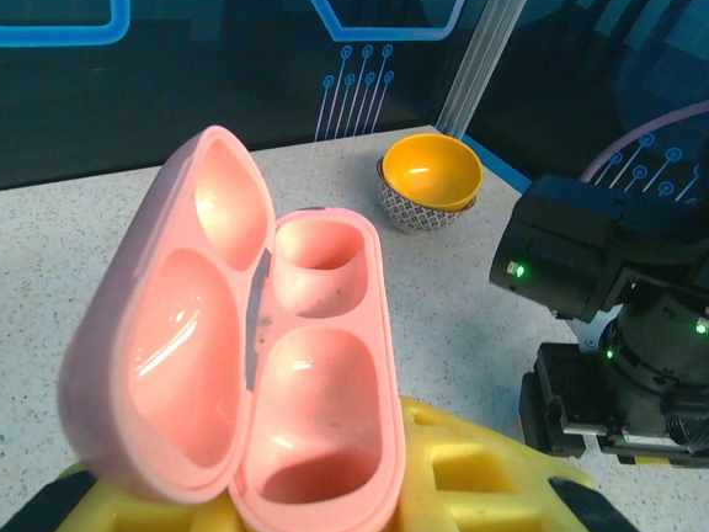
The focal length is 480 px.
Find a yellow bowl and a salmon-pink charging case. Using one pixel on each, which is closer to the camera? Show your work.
Yellow bowl: at (431, 168), depth ≈ 57.7 cm
Salmon-pink charging case: at (214, 376), depth ≈ 5.9 cm
Depths: 5.9 < 57.7
Closer to the camera: salmon-pink charging case
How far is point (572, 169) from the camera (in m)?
0.702
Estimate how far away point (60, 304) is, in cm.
39.5
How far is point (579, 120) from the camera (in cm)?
67.7
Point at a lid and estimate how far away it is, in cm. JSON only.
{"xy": [155, 394], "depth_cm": 5.0}
